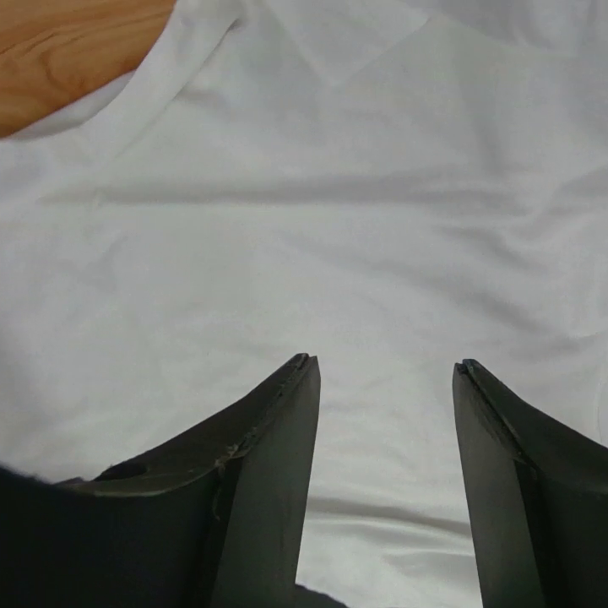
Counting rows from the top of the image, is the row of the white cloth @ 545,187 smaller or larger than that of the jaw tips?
smaller
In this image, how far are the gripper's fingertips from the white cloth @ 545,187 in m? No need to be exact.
0.12 m
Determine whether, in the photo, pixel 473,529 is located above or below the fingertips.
below
